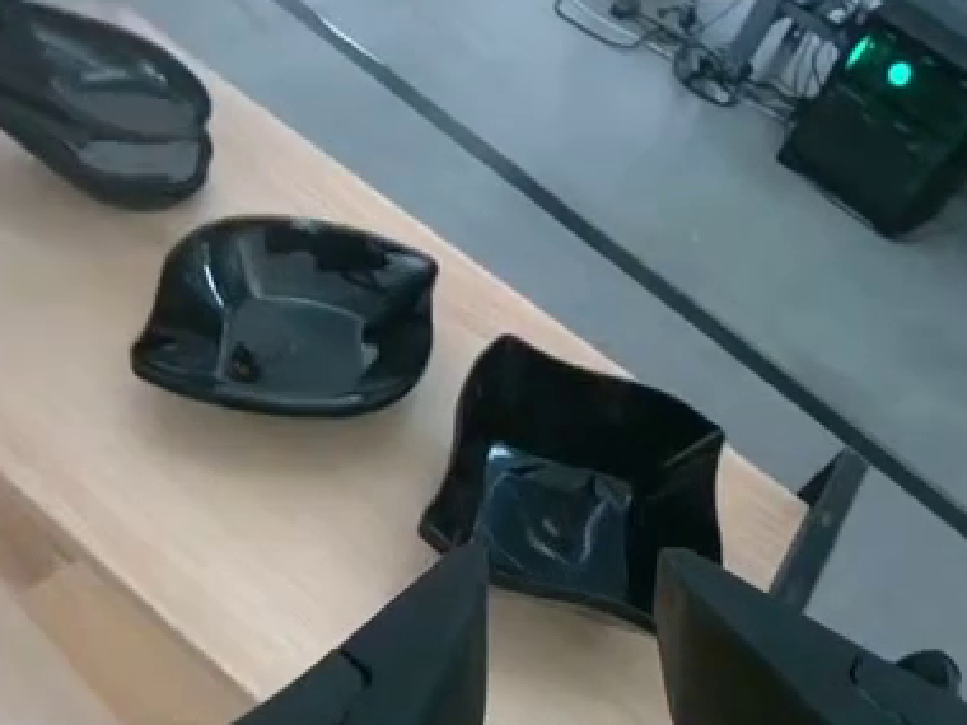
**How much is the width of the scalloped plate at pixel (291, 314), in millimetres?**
~90 mm

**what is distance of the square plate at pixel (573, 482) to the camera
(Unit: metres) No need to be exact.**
~0.26 m

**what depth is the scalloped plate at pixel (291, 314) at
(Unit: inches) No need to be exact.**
~11 in

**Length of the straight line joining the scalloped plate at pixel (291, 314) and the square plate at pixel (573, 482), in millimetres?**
~110 mm

